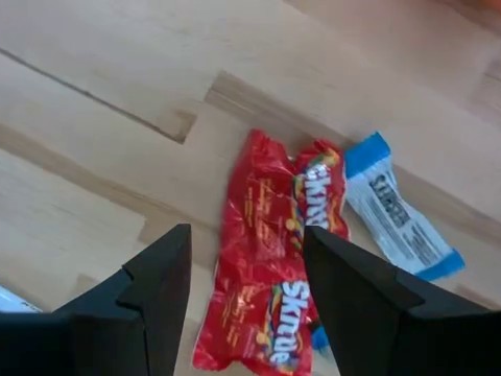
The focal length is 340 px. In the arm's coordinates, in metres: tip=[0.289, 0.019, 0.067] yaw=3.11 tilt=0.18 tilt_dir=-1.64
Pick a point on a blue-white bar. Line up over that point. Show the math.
Blue-white bar: pixel (399, 218)
Where the gripper would land: (245, 199)
Offset right in the picture ≈ 0.080 m
Offset up in the picture ≈ -0.011 m
Picture right, in the arm's axes = (cos(yaw), sin(yaw)) = (cos(3.11), sin(3.11)) = (-1.000, 0.032)
Picture up, in the arm's axes = (-sin(yaw), cos(yaw)) = (-0.032, -1.000)
Move = offset right * picture right + offset up * picture up = 0.080 * (-1.000, 0.032) + (-0.011) * (-0.032, -1.000) = (-0.080, 0.014) m
Target = tip + move = (0.289, 0.019) + (-0.080, 0.014) = (0.209, 0.033) m
Length of the move = sqrt((-0.080)^2 + 0.014^2) = 0.081 m
Already lined up (within 0.02 m)? 0.081 >= 0.02, so no
